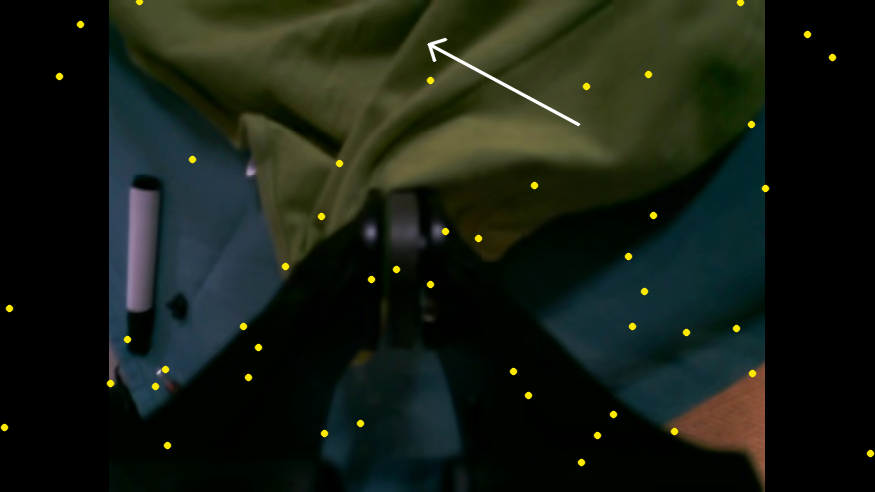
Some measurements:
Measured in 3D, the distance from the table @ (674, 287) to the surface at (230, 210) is 0.22 m.
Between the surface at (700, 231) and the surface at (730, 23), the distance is 0.06 m.
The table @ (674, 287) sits 0.13 m from the camera.
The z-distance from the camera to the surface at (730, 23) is 0.10 m.
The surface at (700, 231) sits 0.12 m from the camera.
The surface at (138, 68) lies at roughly 0.23 m from the camera.
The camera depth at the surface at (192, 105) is 0.21 m.
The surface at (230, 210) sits 0.22 m from the camera.
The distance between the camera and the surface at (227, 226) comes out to 0.22 m.
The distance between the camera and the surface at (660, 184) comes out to 0.12 m.
